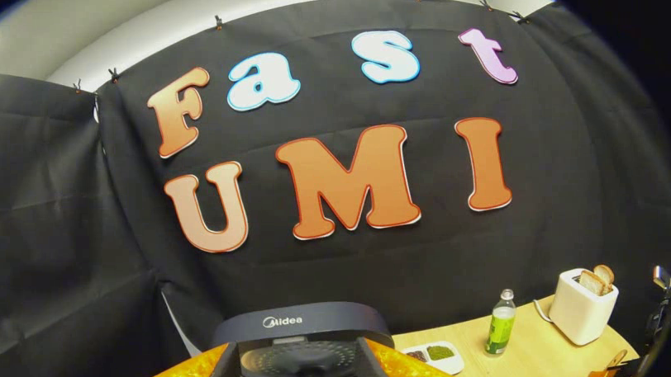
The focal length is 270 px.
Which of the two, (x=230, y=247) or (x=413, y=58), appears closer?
(x=413, y=58)

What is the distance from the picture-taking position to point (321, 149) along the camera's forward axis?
0.710m

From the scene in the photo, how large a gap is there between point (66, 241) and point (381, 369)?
0.911 metres

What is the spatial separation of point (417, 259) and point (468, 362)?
0.365m

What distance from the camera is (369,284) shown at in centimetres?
72.1

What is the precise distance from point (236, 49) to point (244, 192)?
0.588 m

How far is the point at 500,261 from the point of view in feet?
2.151

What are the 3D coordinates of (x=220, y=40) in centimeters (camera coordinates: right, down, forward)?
(-37.9, -65.8, 77.9)

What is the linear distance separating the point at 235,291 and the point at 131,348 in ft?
1.561

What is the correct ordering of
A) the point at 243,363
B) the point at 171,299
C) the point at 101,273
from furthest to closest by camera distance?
the point at 171,299
the point at 101,273
the point at 243,363

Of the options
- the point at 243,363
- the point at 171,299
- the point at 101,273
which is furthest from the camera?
the point at 171,299

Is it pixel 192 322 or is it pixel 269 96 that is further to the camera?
pixel 192 322

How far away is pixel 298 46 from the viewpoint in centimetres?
74.4

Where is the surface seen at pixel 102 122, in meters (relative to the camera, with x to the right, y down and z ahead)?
(-0.963, -0.399, 0.786)

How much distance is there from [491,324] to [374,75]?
805 mm

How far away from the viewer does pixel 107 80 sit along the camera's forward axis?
2.697ft

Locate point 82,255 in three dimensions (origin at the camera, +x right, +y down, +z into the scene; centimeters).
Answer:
(-78.5, 19.6, 51.5)

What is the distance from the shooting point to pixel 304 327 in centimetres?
20.6

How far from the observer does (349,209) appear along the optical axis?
0.707m

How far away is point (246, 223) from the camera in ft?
2.515

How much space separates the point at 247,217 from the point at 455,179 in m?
0.625

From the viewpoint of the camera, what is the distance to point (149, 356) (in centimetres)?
59.7

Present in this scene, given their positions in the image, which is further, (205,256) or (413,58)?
(205,256)
